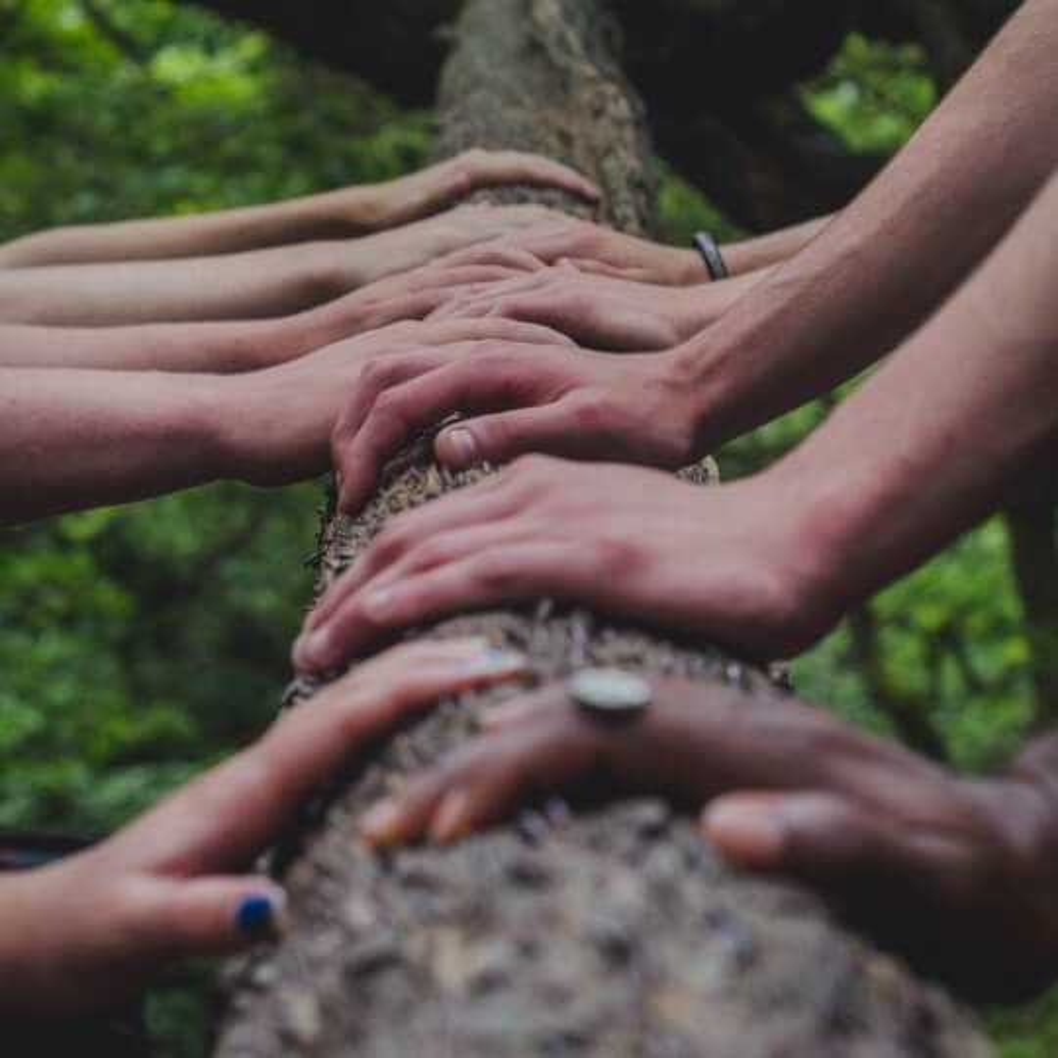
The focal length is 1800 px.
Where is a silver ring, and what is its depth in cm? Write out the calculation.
Pixel: (610, 692)
Opposite edges: (567, 686), (649, 698)
Apparent span = √((649 - 567)² + (698 - 686)²) = 83 px
Physical span ≈ 2.2 cm
Depth = focal length · physical span / apparent span = 1800 · 2.2 / 83 = 47.7 cm
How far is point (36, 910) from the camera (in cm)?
50.6
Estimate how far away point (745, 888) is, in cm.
45.2
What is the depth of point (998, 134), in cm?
66.2
